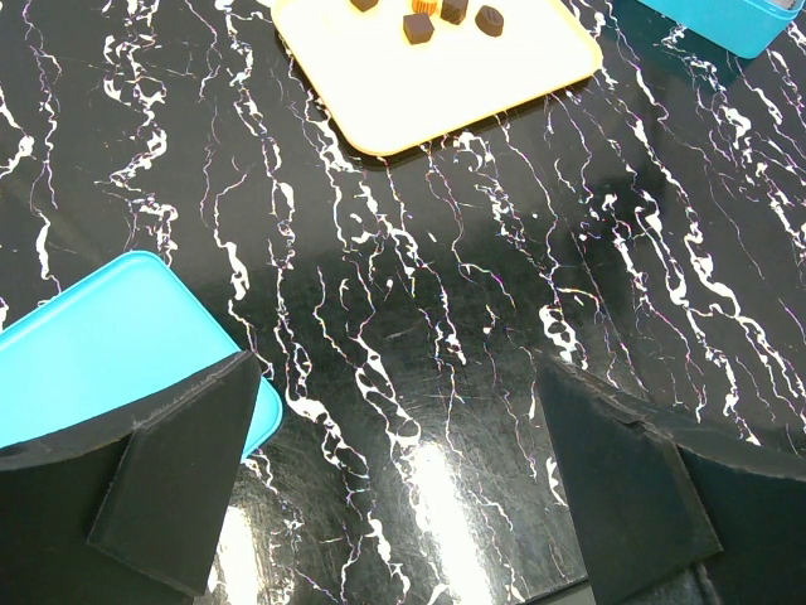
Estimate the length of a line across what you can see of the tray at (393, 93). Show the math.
Real size ≈ 28.6 cm
Edges: (309, 78), (583, 78)
Size in the image = 583 - 309 = 274 px
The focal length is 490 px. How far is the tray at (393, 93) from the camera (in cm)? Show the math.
Distance from the camera = focal length · real size / size in the image = 490 · 28.6 / 274 = 51.1 cm
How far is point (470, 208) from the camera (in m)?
0.451
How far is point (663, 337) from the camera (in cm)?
43.0
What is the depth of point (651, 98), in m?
0.530
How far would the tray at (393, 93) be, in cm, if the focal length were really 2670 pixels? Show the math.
Distance from the camera = focal length · real size / size in the image = 2670 · 28.6 / 274 = 278.7 cm
